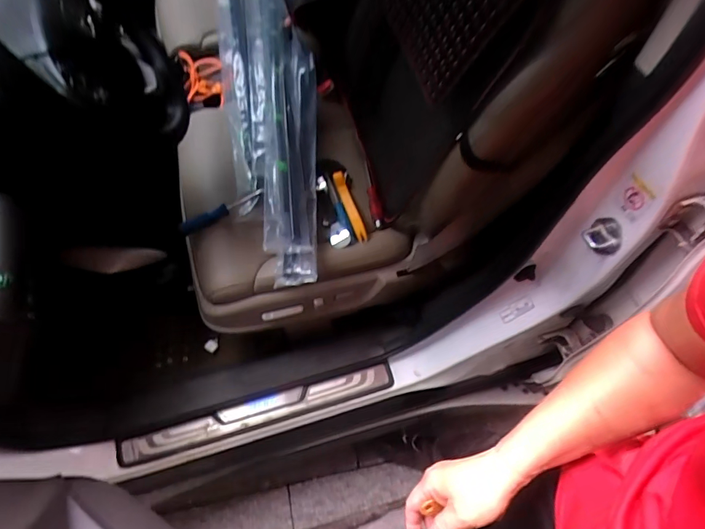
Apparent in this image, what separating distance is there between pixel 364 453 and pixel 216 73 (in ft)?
3.70

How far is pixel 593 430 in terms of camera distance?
0.44 meters

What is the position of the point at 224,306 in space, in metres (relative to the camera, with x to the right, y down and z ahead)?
(-0.237, 0.077, 0.814)

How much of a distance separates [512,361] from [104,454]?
89.0 centimetres

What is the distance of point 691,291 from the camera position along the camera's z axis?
1.175 feet

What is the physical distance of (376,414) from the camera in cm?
108.3

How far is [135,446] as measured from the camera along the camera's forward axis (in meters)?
0.91

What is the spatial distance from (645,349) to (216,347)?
879 mm

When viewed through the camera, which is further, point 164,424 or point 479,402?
point 479,402

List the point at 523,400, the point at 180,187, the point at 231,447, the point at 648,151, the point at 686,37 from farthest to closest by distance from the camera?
the point at 523,400, the point at 231,447, the point at 180,187, the point at 648,151, the point at 686,37

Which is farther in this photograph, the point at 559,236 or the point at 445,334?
the point at 445,334

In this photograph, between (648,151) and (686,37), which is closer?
(686,37)

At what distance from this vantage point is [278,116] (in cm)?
95.9

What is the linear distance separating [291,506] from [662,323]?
1121 mm

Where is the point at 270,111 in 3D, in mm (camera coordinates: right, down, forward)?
(-184, -346, 986)

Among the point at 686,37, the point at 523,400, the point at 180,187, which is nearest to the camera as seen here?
the point at 686,37

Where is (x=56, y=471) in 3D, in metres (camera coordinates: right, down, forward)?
(-0.564, 0.395, 0.835)

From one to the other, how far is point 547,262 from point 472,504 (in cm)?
43.6

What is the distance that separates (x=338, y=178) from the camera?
955 mm

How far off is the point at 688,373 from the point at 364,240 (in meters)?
0.57

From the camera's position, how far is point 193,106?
106.5 centimetres

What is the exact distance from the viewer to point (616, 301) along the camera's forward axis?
2.513ft

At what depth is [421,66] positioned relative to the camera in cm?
79.7
